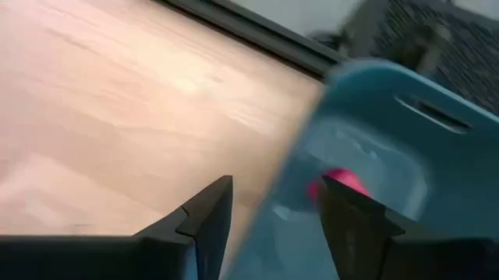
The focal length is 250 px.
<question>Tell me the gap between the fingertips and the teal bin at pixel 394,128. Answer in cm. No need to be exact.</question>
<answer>13</answer>
